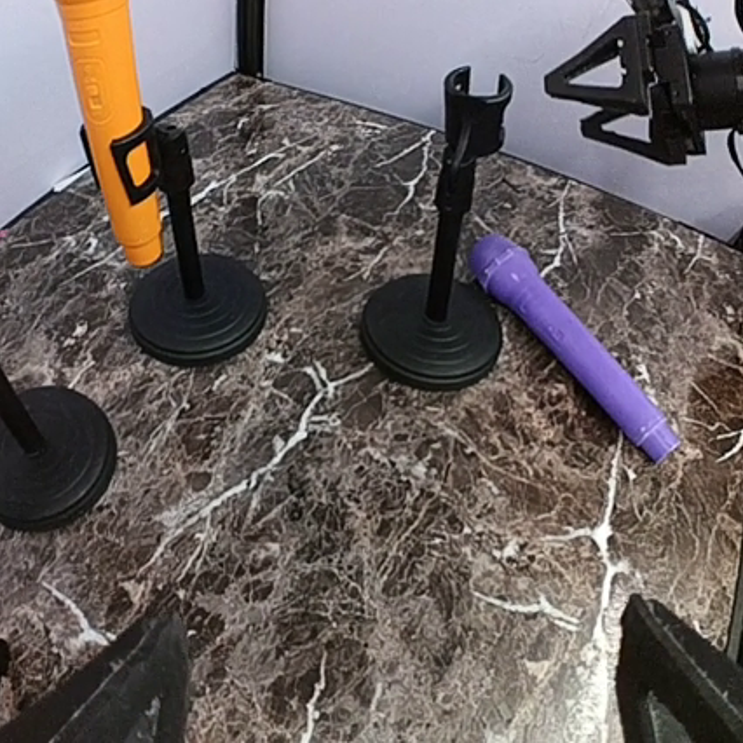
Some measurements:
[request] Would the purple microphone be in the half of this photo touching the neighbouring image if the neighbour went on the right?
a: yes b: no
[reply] a: yes
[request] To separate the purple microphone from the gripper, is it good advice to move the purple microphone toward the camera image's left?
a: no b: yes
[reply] a: no
